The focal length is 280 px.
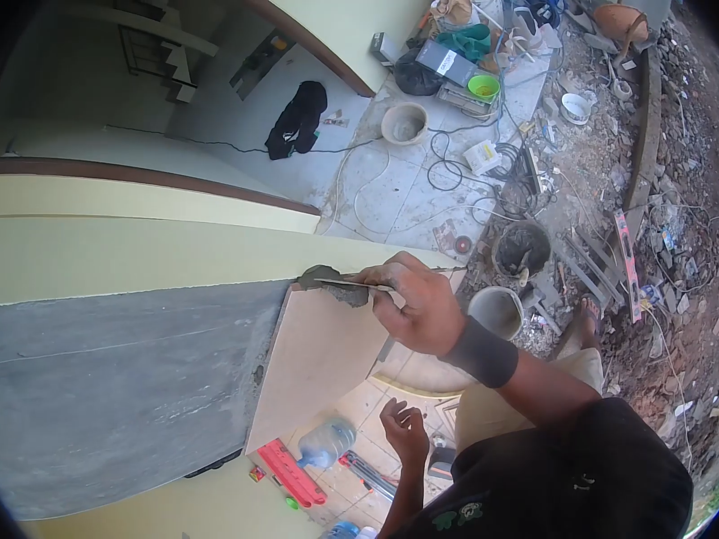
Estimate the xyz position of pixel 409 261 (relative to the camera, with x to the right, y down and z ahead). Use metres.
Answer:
(0.053, -0.009, 0.291)

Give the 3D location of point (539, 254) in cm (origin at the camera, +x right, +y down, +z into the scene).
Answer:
(80.5, -7.4, 105.1)

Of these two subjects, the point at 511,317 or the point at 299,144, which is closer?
the point at 511,317

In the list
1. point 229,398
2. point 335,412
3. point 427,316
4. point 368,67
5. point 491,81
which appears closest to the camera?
point 427,316

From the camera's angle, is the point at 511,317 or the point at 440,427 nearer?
the point at 511,317

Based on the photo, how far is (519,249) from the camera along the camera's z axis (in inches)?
44.80

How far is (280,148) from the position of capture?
6.064 feet

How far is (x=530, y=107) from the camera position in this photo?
3.597 ft

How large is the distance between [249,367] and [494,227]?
4.308 ft

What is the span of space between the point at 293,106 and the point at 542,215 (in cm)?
187.1

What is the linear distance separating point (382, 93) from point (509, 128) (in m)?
0.831

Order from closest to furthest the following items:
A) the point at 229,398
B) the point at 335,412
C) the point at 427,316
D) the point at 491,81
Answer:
the point at 427,316, the point at 229,398, the point at 491,81, the point at 335,412

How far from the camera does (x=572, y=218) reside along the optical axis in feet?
3.507

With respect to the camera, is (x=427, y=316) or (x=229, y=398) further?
(x=229, y=398)

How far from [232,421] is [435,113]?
1.604 meters

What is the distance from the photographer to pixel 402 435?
17.14 inches

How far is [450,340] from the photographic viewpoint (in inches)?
10.70

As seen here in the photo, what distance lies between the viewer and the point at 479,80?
1.156m

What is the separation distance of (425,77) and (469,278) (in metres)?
1.121

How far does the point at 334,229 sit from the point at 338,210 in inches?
4.80

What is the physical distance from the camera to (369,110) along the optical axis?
1.559m

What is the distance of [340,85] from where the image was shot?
1.572 metres

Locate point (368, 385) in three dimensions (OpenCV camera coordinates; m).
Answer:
(0.053, 0.708, 1.590)
